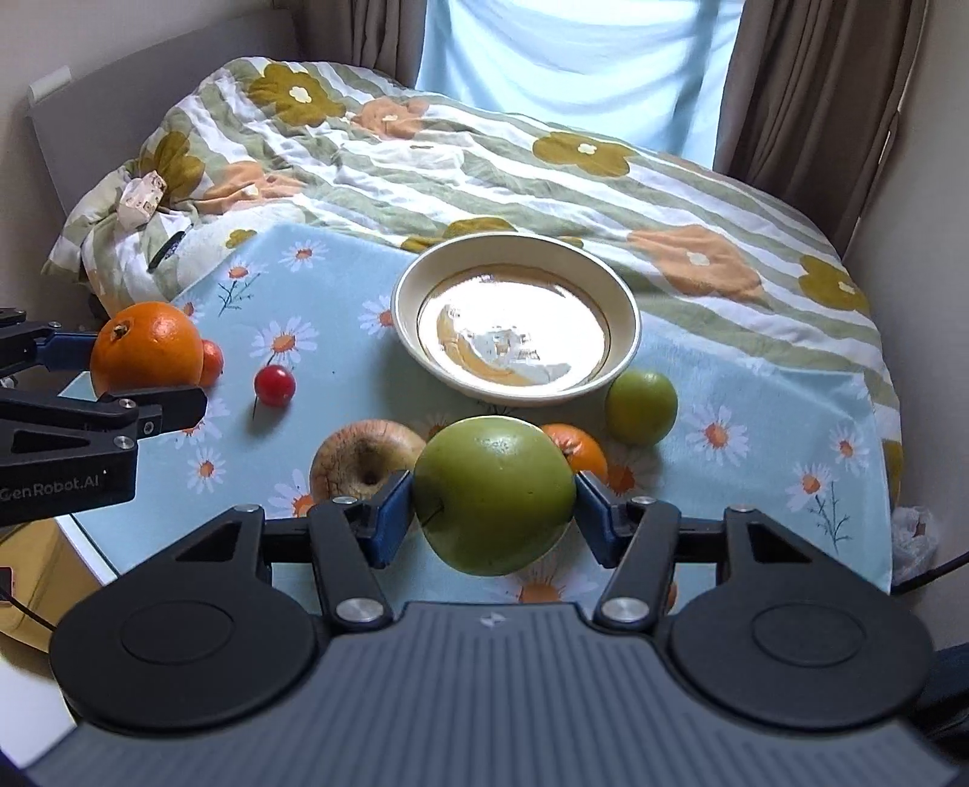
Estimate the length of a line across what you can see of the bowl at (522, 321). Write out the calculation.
Physical span ≈ 19.7 cm
Edge pixels: (391, 299), (639, 339)
Span in pixels = sqrt((639 - 391)^2 + (339 - 299)^2) = 251 px
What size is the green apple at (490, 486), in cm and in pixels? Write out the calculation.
Physical span ≈ 4.8 cm
Edge pixels: (462, 420), (525, 565)
Span in pixels = sqrt((525 - 462)^2 + (565 - 420)^2) = 158 px
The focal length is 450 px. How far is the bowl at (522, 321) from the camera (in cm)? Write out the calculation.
Distance = focal length * physical span / span in pixels = 450 * 19.7 / 251 = 35.3 cm
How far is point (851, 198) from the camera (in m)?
1.001
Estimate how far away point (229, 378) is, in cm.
32.8
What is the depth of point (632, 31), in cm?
113.5
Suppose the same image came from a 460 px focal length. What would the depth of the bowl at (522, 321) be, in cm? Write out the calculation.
Distance = focal length * physical span / span in pixels = 460 * 19.7 / 251 = 36.1 cm
